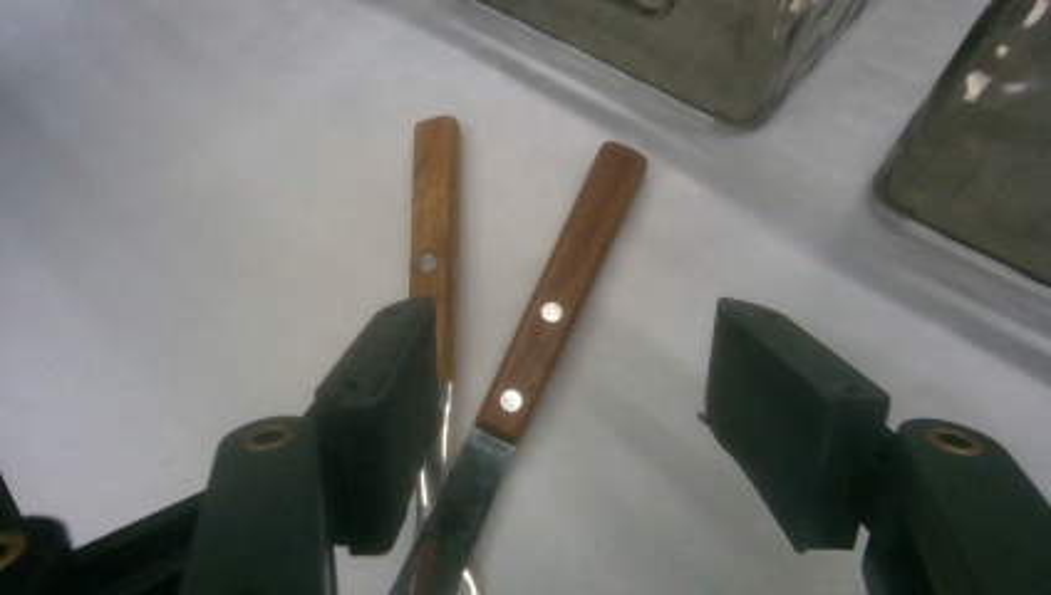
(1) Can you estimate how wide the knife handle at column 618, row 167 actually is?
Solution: 1.4 cm.
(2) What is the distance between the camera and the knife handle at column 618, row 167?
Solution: 16.9 cm.
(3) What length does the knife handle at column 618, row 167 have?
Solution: 9.7 cm.
